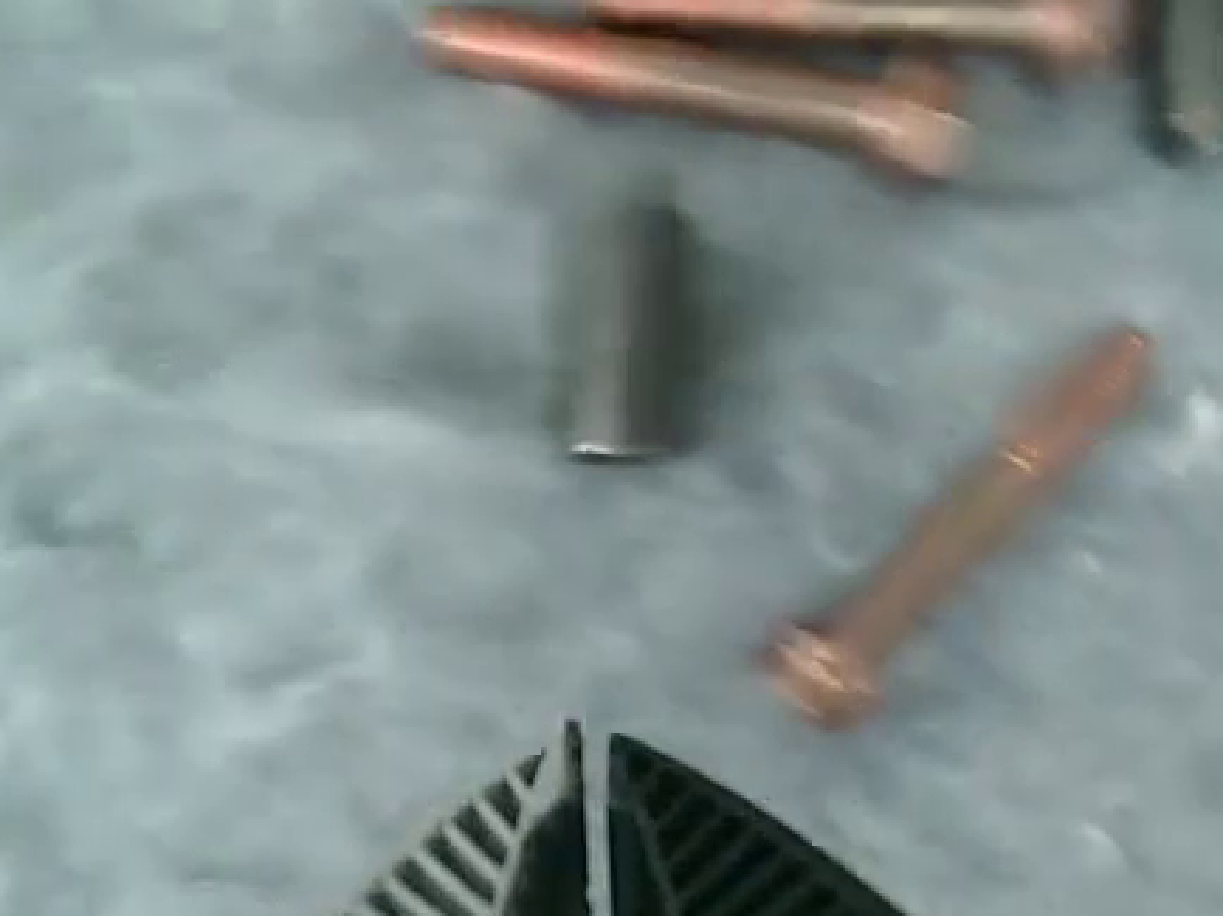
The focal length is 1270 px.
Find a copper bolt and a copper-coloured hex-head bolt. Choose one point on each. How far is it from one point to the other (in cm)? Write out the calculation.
Copper bolt: at (1063, 15), depth ≈ 17.3 cm
Copper-coloured hex-head bolt: at (900, 119), depth ≈ 17.2 cm
Offset across the image ≈ 2.6 cm
Depth offset = 17.3 - 17.2 = 0.1 cm
Straight-line distance = sqrt(offset across the image^2 + depth offset^2) = sqrt(2.6^2 + 0.1^2) = 2.6 cm
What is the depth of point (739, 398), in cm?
18.1
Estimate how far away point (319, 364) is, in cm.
17.6
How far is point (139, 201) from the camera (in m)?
0.18
